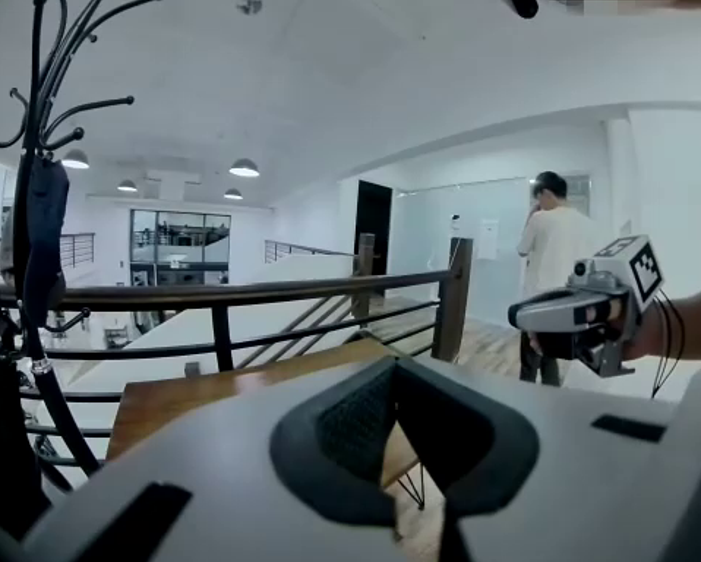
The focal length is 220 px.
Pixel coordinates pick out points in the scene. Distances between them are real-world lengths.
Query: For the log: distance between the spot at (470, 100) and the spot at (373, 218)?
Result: Looks like 120.9 inches.
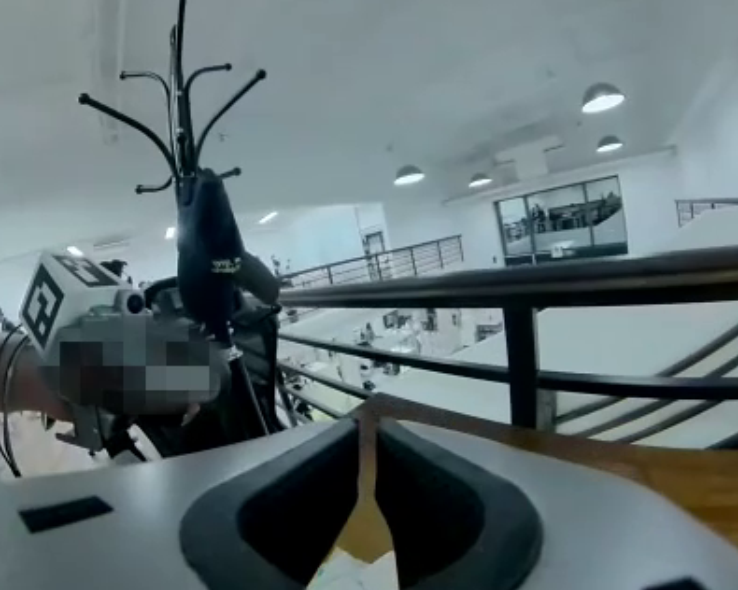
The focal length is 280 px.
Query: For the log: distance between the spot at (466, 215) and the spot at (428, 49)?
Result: Looks like 162.8 inches.
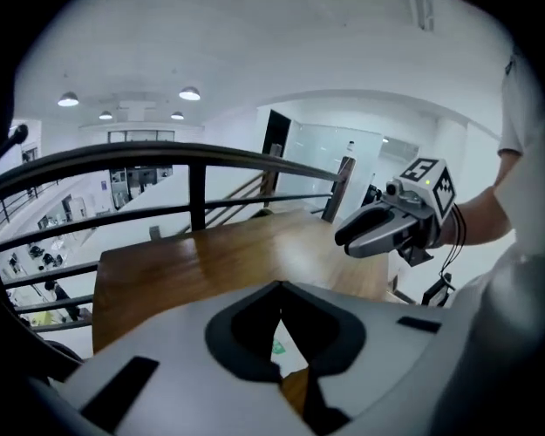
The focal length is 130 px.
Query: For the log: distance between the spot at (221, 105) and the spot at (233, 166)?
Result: Looks like 174.9 inches.
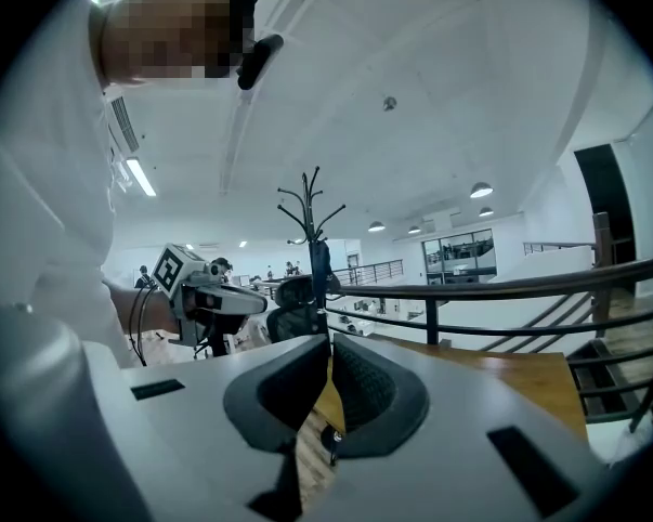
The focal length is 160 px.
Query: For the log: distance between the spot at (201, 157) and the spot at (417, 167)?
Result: Looks like 191.2 inches.
